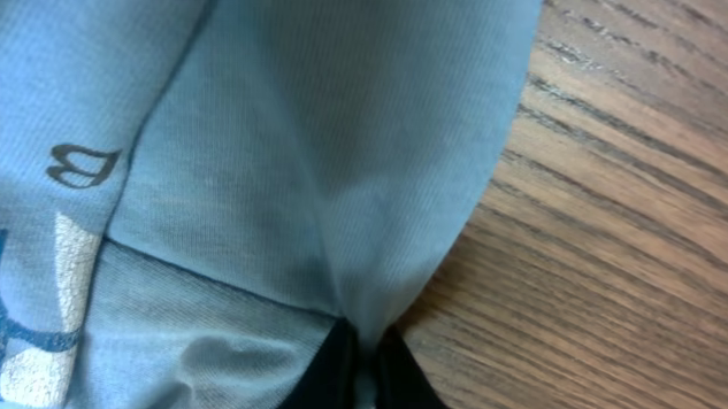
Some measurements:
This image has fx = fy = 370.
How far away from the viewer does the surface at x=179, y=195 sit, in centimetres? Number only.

8.3

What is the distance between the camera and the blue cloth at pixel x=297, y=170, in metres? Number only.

0.082

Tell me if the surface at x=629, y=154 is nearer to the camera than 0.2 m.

yes

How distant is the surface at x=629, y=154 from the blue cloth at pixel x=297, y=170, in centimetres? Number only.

7.1

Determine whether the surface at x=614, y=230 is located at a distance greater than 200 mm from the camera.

no

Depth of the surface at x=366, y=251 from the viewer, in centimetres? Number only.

8.4

